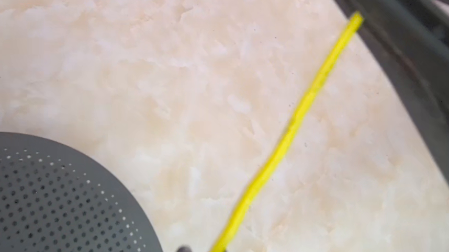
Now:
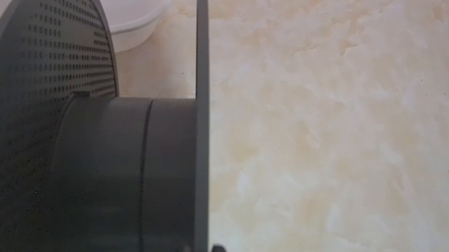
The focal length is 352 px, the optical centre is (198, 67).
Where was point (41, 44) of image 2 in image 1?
moved
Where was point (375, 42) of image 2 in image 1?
[209, 3]
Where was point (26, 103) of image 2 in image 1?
moved
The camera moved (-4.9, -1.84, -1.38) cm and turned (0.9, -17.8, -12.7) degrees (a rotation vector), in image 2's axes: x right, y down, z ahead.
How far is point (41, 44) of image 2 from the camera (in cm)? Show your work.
Match in image 1: it moved, so can't triangulate
Depth: about 11.0 cm
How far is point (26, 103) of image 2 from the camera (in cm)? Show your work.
Match in image 1: it moved, so can't triangulate
Depth: about 10.1 cm
